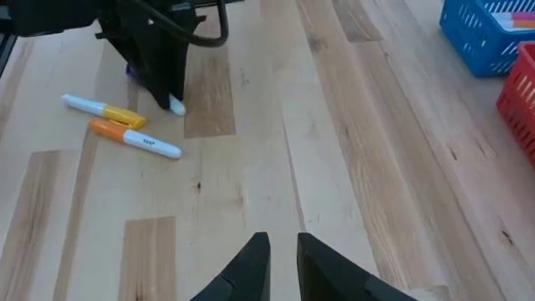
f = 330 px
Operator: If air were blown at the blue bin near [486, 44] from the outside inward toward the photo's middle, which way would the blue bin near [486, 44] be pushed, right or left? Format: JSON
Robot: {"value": "left"}
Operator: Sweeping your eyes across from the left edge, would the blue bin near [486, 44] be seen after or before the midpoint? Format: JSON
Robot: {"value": "after"}
